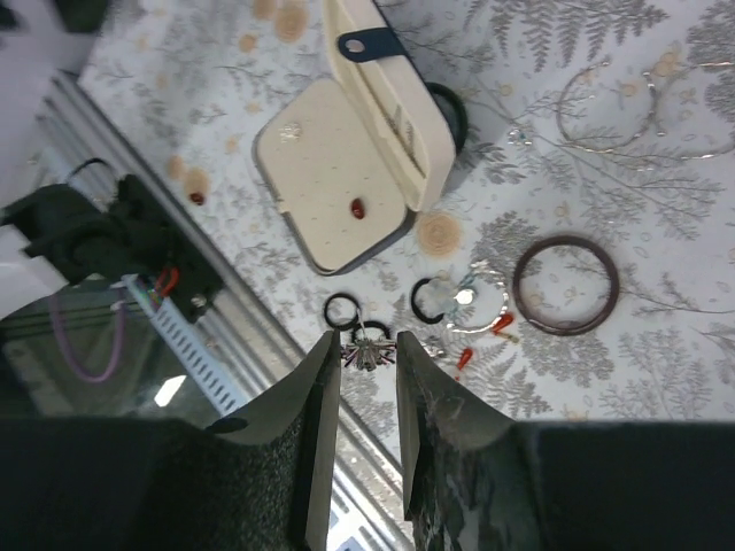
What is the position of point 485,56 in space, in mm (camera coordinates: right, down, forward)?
(93, -183, 365)

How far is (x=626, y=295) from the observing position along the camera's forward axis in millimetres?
333

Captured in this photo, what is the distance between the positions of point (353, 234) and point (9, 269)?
0.949 ft

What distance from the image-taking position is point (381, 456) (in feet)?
1.406

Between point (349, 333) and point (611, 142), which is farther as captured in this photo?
point (349, 333)

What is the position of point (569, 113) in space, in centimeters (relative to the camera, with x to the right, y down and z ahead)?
(15.1, -12.8, 34.1)

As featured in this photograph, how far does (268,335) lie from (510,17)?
0.369 meters

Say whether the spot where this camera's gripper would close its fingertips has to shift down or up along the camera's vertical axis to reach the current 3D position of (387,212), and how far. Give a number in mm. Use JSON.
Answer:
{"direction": "up", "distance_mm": 75}

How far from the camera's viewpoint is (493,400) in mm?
381

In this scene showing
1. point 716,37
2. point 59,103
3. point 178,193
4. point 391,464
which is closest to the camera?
point 716,37

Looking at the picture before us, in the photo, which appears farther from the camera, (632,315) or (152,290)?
(152,290)

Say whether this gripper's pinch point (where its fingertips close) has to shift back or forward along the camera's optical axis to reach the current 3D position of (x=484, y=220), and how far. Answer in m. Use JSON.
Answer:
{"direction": "forward", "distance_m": 0.225}

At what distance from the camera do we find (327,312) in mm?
443

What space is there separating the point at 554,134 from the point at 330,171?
18.5 centimetres

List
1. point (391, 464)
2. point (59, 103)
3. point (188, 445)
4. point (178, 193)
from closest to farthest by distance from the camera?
1. point (188, 445)
2. point (391, 464)
3. point (178, 193)
4. point (59, 103)

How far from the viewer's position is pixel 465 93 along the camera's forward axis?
374 mm

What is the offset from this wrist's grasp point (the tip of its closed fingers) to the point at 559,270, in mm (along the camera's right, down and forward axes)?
(149, -27, 203)

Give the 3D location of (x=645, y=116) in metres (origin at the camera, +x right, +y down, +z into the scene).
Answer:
(0.198, -0.118, 0.321)

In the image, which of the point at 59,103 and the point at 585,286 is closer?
the point at 585,286

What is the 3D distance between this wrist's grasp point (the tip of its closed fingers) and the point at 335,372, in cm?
4.7

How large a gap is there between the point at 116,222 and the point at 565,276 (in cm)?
42.8

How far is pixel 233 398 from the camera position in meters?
0.503

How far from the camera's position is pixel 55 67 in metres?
0.602

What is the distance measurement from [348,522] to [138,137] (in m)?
0.504

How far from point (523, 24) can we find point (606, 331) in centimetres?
24.8

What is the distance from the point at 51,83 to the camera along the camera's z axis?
24.06 inches

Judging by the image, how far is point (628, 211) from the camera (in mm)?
329
